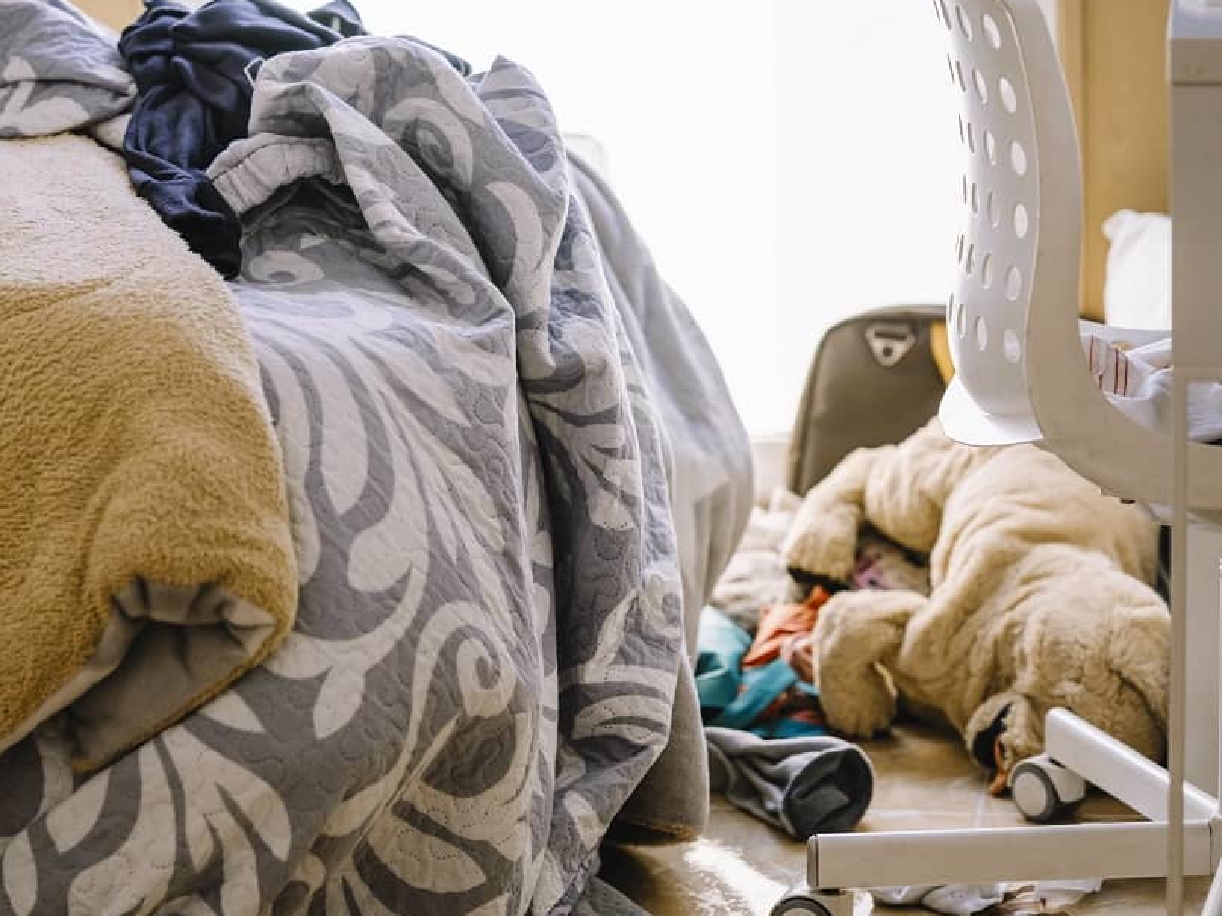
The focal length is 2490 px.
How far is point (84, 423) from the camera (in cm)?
240.3
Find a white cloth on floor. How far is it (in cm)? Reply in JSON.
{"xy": [991, 895], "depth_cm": 303.0}
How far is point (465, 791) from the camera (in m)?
2.614
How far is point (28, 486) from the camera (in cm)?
239.4
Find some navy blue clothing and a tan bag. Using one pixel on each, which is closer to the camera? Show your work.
Navy blue clothing: pixel (209, 100), depth ≈ 321.0 cm
Tan bag: pixel (868, 386), depth ≈ 457.4 cm
Compare the depths: 321.0 < 457.4
Closer: navy blue clothing
